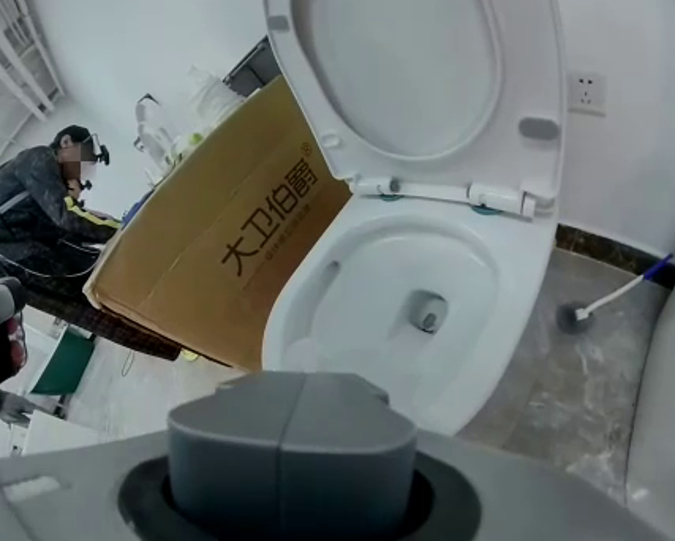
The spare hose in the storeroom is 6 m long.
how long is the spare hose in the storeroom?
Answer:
The spare hose is 6 m long.
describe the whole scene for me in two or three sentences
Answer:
A white toilet with its lid and seat up stands on a grey floor, with a brush lying to its right. A big cardboard box with Chinese lettering is to its left, and a person in a dark jacket and cap sits beyond it. Part of the grey gripper shows along the bottom edge.
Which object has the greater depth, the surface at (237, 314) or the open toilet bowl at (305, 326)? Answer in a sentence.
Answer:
The farther one is the surface at (237, 314).
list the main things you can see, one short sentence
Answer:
A toilet, a brush, a cardboard box, a wall socket and a seated person are in view.
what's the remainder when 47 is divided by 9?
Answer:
The remainder is 2
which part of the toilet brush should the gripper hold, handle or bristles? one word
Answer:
Handle
